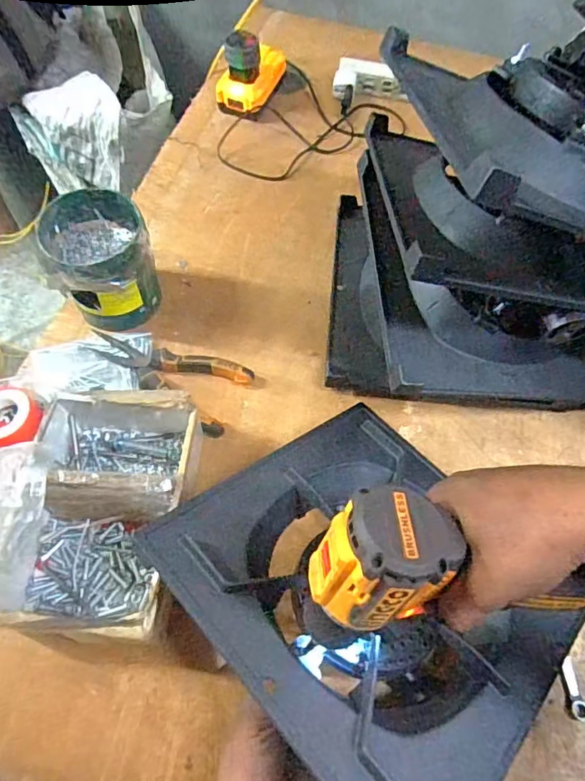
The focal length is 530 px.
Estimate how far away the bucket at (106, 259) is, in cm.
63.0
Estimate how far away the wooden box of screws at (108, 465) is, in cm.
53.2
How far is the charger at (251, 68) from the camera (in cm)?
84.7
